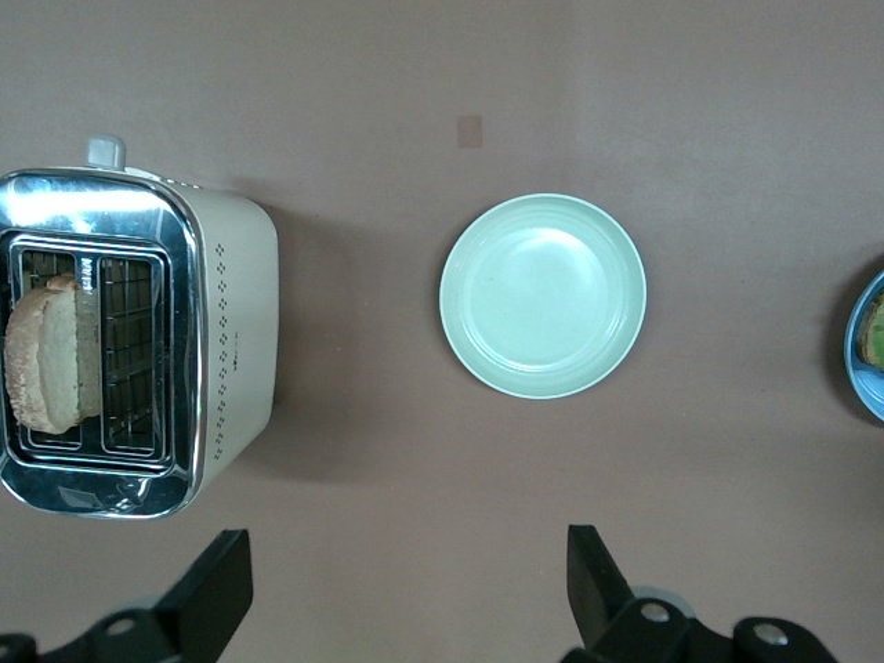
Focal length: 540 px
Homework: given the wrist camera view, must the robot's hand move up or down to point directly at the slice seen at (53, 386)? up
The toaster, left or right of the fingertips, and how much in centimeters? left 17.2 centimeters
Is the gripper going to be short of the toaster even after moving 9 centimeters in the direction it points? yes
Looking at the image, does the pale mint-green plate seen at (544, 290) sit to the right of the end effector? yes
